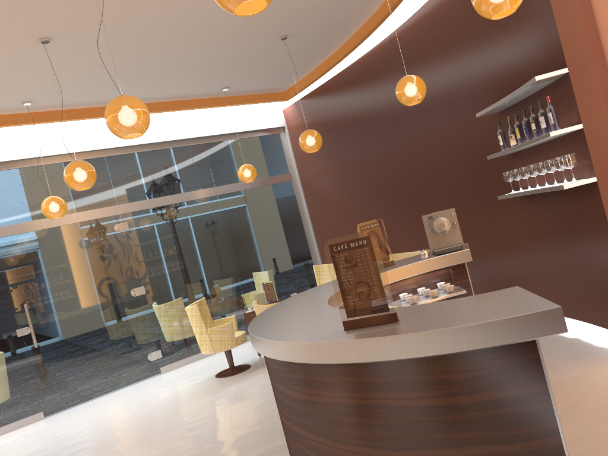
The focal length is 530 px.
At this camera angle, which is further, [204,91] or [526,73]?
[204,91]

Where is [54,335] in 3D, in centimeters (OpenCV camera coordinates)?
(-344, 148, 725)

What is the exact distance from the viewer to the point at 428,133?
22.2 ft

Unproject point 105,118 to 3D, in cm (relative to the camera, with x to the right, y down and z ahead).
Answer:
(-133, -73, 353)

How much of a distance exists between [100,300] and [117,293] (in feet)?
0.84

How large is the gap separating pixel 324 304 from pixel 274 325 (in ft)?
1.37

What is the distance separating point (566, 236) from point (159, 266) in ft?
18.9

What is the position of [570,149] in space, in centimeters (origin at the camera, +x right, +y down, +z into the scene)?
(220, -64, 435)

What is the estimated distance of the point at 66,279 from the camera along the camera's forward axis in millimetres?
7436

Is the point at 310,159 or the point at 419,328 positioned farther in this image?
the point at 310,159

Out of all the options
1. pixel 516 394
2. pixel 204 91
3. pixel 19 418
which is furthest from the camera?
pixel 204 91

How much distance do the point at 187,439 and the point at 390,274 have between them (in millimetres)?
2428

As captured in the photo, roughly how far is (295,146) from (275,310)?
6375 mm

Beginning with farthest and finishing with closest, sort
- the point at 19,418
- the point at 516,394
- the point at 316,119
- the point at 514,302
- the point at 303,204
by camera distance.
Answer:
the point at 303,204 > the point at 316,119 > the point at 19,418 > the point at 514,302 > the point at 516,394

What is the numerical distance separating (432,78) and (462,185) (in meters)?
1.36

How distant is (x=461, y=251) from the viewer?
4.23 metres

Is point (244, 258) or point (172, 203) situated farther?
point (244, 258)

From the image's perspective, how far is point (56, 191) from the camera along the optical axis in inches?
296

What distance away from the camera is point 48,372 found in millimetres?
7154

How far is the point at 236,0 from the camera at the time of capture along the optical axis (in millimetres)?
2041

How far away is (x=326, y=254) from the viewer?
2388 mm

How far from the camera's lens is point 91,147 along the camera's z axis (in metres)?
7.78

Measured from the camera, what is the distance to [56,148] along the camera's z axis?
7.53 meters
